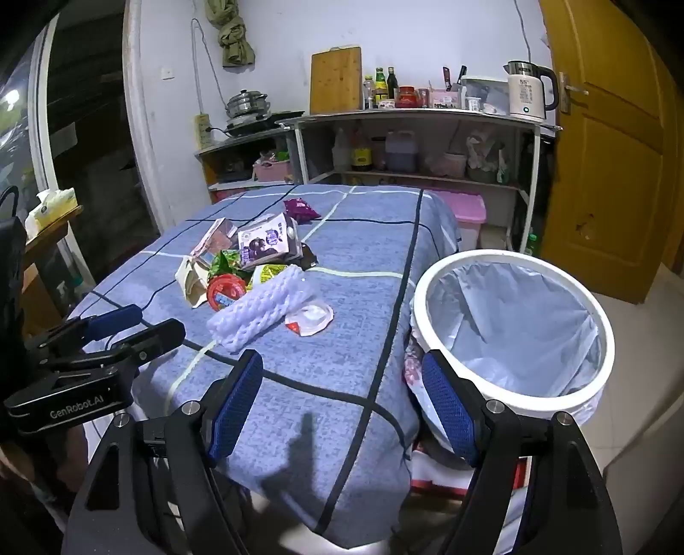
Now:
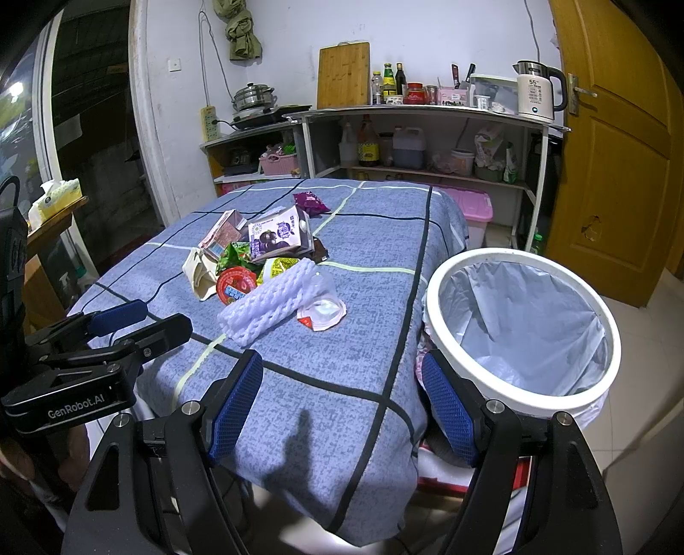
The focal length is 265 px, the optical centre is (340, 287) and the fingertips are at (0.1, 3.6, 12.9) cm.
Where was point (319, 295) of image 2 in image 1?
[307, 301]
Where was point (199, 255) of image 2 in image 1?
[190, 263]
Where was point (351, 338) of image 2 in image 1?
[337, 342]
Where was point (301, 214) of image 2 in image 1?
[289, 221]
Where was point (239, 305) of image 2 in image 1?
[228, 311]
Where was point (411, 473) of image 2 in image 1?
[403, 476]
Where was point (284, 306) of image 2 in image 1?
[272, 312]
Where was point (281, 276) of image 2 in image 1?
[269, 282]
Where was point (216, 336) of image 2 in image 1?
[206, 342]
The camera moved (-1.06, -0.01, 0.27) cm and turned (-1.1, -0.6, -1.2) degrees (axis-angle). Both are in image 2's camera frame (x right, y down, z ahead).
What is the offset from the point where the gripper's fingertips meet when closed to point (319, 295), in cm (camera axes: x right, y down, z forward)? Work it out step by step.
Same point in image 1: (307, 301)
Lens distortion: small
Without the rotation = (307, 301) rotated by (1.1, 0.6, 1.2) degrees = (310, 295)
Shift in x = 310 - 319 = -9 px, too small to triangulate
Depth ≈ 26.7 cm
Right of the camera = (x - centre x) × depth / focal length = (319 - 340) × 26.7 / 265 = -2.1 cm
Down from the camera = (y - centre y) × depth / focal length = (295 - 287) × 26.7 / 265 = 0.8 cm
Offset = (right, down, depth) - fingertips = (-2.1, 0.8, 26.7) - (0.1, 3.6, 12.9) = (-2.2, -2.8, 13.8) cm
Between the fingers? no
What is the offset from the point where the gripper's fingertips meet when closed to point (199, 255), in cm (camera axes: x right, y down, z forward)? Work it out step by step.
Same point in image 1: (190, 263)
Lens distortion: too large to triangulate
Depth ≈ 29.9 cm
Right of the camera ≈ -17.9 cm
Down from the camera ≈ -4.0 cm
Offset = (right, down, depth) - fingertips = (-17.9, -4.0, 29.9) - (0.1, 3.6, 12.9) = (-18.0, -7.6, 17.0) cm
Between the fingers? no
